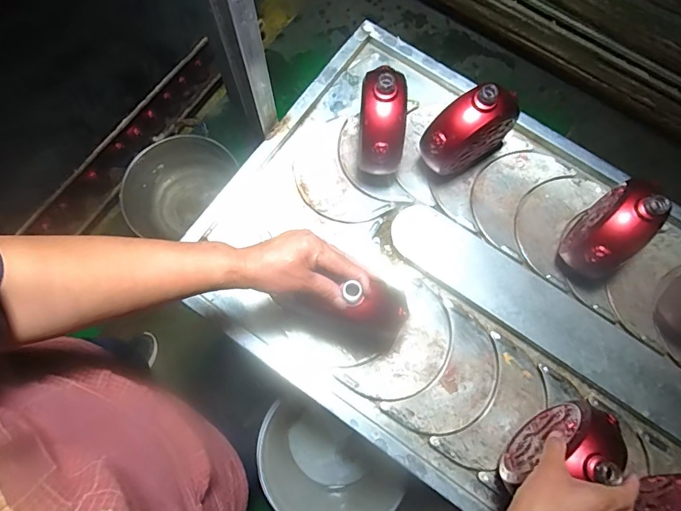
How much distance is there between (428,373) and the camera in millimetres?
596

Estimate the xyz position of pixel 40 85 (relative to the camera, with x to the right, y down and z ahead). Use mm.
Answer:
(-835, -473, 1206)

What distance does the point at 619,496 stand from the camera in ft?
1.356

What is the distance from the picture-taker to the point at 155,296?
15.33 inches

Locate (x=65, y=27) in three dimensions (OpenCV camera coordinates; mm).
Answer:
(-747, -619, 1179)

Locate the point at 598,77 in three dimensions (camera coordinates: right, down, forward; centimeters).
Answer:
(81.4, -56.2, 136.8)

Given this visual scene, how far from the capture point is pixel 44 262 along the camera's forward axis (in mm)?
343

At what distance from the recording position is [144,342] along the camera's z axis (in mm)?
1235

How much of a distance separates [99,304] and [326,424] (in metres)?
0.926

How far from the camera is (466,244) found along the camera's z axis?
25.12 inches

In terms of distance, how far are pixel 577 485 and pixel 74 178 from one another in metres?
1.221

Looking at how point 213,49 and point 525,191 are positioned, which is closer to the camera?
point 525,191

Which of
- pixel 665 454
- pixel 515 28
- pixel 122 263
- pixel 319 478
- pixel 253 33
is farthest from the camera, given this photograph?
pixel 515 28

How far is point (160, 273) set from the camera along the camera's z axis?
15.26 inches

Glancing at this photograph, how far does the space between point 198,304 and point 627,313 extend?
60.3cm

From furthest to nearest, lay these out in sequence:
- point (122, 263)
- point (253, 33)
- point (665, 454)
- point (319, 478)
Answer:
point (319, 478)
point (665, 454)
point (253, 33)
point (122, 263)

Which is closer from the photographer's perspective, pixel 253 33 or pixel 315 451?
pixel 253 33

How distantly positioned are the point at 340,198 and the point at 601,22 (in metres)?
1.134

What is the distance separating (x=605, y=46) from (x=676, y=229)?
36.71 inches

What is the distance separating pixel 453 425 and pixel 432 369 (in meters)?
0.075

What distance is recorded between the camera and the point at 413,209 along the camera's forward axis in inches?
25.60

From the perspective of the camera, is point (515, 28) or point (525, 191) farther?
point (515, 28)

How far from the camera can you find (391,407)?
0.574 metres
